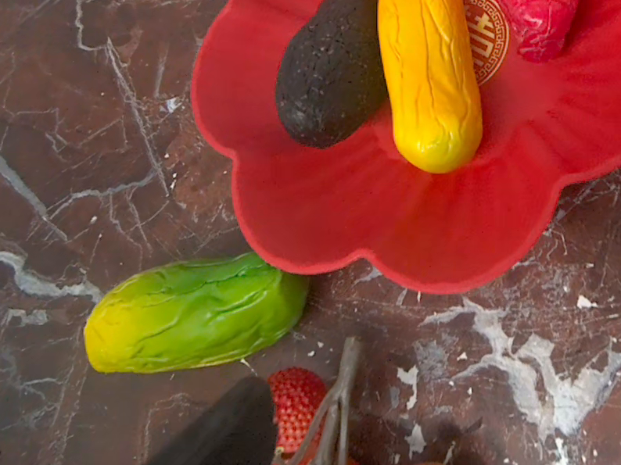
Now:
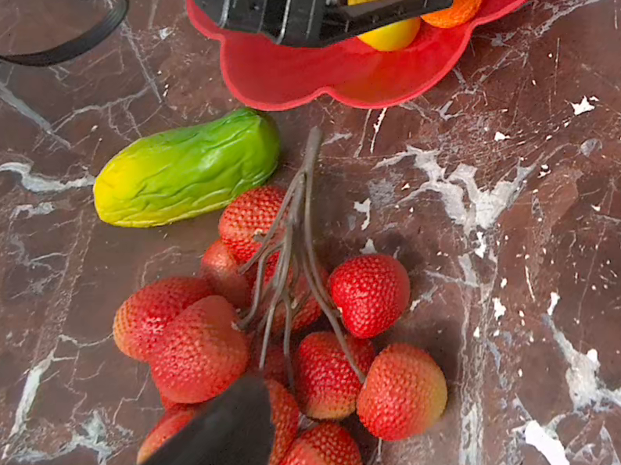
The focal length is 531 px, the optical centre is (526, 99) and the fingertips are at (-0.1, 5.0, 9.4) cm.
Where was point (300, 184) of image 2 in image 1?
[337, 397]
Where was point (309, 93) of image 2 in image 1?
[342, 256]
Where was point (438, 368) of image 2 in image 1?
out of view
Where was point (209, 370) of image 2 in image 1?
out of view
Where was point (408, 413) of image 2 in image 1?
out of view
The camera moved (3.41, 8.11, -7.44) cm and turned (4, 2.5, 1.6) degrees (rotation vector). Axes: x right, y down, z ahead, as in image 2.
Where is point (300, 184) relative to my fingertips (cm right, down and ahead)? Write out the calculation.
Same point in image 1: (337, 397)
Lens distortion: small
With the camera's turn undone = (337, 397) rotated by (-4, -2.5, -1.6) degrees = (311, 459)
Disparity in y = 459 − 184 = 275 px
Pixels from centre = 459 − 99 = 360 px
Depth = (focal length × move down − pixels from centre × move ahead) ÷ disparity = (531 × 8.11 − 360 × (-7.44)) ÷ 275 = (4306.41 − (-2678.4)) ÷ 275 = 6984.81 ÷ 275 = 25.4 cm
Right of the camera ≈ -10.8 cm
Down from the camera ≈ 3.8 cm
From the fingertips = (right, down, depth) − fingertips = (-10.8, 3.8, 25.4) − (-0.1, 5.0, 9.4) = (-10.7, -1.2, 16.0) cm
Between the fingers? no
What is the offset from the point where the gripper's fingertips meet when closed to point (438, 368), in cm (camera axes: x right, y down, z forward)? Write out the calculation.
Same point in image 1: out of view, so can't triangulate
Depth by eye ≈ 25.3 cm
Right of the camera ≈ -4.2 cm
Down from the camera ≈ 12.0 cm
From the fingertips = (right, down, depth) − fingertips = (-4.2, 12.0, 25.3) − (-0.1, 5.0, 9.4) = (-4.1, 7.0, 15.9) cm
Between the fingers? no
